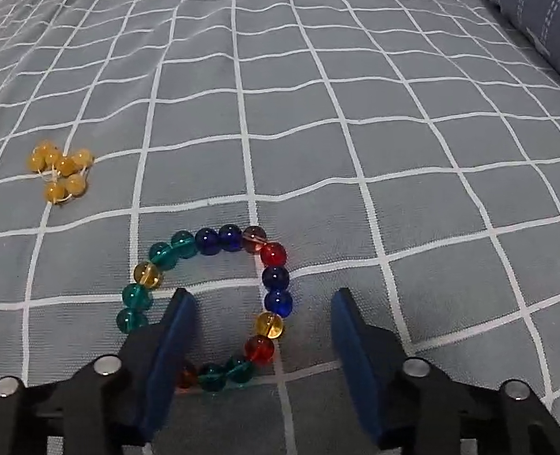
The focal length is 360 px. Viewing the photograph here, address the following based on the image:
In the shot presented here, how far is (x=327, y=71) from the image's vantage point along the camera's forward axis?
19.5 centimetres

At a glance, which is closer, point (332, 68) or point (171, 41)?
point (332, 68)

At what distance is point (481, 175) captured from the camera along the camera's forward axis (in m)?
0.149

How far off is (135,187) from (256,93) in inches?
3.28

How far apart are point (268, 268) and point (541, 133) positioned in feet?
0.597

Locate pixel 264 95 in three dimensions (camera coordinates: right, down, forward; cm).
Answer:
(-0.8, -7.1, 18.2)

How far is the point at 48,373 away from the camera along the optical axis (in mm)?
104

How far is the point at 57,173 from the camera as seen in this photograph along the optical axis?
5.95 inches

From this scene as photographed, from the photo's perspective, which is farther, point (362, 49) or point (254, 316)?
point (362, 49)

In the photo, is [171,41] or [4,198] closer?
[4,198]

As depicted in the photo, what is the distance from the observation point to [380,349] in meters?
0.085

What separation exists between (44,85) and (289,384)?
0.243 meters

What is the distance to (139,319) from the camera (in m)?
0.115

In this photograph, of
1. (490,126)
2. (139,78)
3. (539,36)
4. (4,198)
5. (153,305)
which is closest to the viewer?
(153,305)

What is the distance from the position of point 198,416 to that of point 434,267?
100mm

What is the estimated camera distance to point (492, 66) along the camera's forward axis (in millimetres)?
210

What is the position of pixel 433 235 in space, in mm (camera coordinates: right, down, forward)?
(61, 4, 133)

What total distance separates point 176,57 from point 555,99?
10.76 inches

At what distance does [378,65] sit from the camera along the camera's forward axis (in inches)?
7.92

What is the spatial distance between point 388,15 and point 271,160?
0.635ft

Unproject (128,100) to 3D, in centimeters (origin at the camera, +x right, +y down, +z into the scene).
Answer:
(-8.7, -7.2, 18.2)

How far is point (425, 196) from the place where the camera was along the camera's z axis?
0.144 m

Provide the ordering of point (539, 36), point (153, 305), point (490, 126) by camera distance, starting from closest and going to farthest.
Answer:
point (153, 305) < point (490, 126) < point (539, 36)
